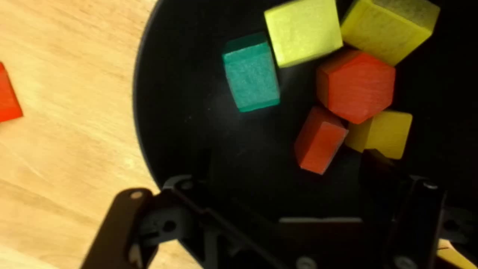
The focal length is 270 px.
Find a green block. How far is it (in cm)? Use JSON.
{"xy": [253, 78], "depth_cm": 14.6}
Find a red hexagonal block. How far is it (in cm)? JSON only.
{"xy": [360, 88], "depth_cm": 14.5}
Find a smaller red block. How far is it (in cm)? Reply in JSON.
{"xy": [322, 145], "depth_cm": 16.5}
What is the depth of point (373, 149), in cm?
15.2
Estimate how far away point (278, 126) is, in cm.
18.9
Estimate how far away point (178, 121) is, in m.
0.16
